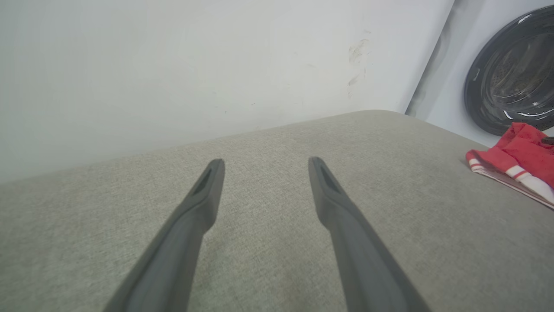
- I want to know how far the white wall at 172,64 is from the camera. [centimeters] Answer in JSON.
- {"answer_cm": 38.4}
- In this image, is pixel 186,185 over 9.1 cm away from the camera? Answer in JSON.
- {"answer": true}
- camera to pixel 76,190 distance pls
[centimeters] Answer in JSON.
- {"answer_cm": 19.0}
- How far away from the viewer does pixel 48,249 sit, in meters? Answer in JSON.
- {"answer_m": 0.134}
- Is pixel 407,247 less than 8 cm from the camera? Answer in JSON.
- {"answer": false}
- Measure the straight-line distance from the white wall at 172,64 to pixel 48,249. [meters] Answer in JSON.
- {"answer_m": 0.334}
